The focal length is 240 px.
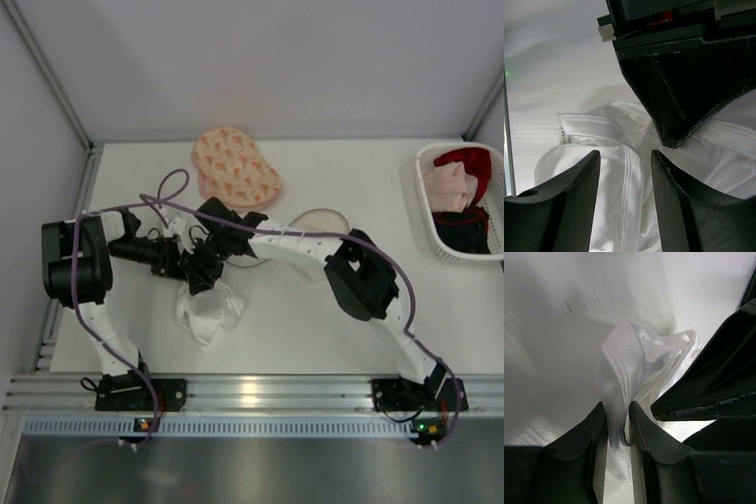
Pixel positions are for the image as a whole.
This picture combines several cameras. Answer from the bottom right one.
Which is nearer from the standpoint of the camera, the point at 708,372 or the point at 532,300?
the point at 532,300

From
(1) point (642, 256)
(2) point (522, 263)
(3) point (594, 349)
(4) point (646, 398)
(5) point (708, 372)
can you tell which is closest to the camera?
(2) point (522, 263)

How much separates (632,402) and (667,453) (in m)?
0.070

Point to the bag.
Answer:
(628,362)

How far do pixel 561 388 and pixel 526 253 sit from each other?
0.074 m

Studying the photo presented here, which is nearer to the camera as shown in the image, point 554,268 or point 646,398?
point 554,268

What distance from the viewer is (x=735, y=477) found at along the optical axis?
0.106ft

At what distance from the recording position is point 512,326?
108mm

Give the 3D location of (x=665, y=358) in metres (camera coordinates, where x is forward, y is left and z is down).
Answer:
(0.197, -0.030, -0.016)

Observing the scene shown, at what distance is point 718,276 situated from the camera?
352 millimetres

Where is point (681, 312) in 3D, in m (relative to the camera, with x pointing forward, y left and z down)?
(0.265, -0.057, -0.073)

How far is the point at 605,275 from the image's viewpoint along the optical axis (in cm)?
15.4

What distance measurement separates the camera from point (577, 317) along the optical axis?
0.141 m

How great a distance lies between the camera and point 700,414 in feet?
0.413

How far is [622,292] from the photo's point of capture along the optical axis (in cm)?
17.2

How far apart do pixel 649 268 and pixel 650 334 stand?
0.057 metres

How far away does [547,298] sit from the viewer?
0.397 ft

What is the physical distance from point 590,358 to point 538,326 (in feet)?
0.147
